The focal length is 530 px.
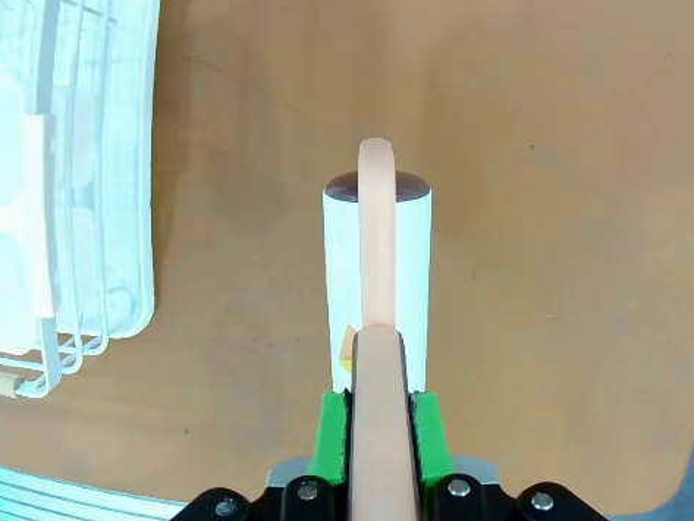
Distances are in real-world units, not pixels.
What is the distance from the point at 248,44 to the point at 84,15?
14.4cm

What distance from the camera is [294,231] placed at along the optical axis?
0.389m

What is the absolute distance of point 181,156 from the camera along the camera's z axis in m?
0.382

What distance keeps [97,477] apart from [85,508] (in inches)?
6.61

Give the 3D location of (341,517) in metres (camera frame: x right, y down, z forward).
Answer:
(-0.002, 0.060, 0.114)

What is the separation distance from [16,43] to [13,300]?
0.246 metres

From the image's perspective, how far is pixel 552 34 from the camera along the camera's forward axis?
338 mm

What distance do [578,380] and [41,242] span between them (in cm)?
39.9

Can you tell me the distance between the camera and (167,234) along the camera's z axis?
39.7cm

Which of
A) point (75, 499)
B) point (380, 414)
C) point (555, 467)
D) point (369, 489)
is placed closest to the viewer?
point (369, 489)

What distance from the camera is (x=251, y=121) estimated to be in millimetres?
372

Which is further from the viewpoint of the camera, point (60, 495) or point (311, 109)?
point (60, 495)

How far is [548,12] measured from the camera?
1.096 feet

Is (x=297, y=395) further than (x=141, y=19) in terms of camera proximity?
Yes

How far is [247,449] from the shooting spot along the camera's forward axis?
0.437 meters

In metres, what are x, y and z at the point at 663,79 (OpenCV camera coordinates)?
(0.236, -0.142, 0.336)

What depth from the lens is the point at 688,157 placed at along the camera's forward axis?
13.71 inches

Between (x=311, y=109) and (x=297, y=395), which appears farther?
(x=297, y=395)

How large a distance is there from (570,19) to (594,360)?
0.878 feet

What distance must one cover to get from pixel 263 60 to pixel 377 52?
81 millimetres

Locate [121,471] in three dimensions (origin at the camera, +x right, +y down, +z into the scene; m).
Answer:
(-0.224, 0.200, 0.458)

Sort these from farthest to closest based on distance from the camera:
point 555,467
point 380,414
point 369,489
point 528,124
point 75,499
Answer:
1. point 75,499
2. point 555,467
3. point 528,124
4. point 380,414
5. point 369,489

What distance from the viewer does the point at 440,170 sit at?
0.369 metres
